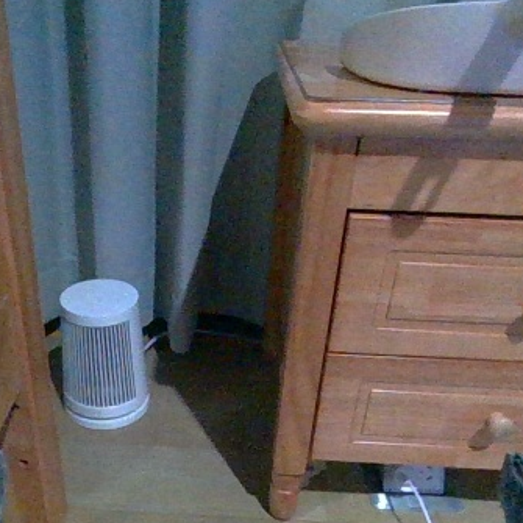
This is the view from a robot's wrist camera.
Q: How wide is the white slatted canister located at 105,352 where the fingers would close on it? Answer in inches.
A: ~4.5 in.
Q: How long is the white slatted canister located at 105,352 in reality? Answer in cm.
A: ~21.5 cm.
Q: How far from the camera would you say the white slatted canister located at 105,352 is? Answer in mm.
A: ~854 mm.
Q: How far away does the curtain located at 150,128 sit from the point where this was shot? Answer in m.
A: ~0.823 m.
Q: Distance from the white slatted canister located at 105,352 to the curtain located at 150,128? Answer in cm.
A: ~30.4 cm.
